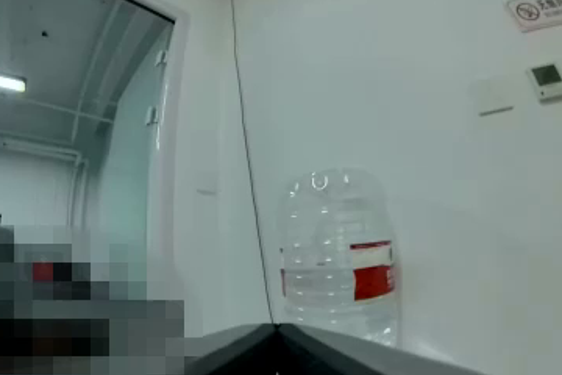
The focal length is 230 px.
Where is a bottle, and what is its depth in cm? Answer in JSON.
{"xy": [337, 278], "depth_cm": 41.2}
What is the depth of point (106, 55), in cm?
196.2
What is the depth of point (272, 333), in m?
0.096
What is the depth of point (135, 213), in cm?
95.4
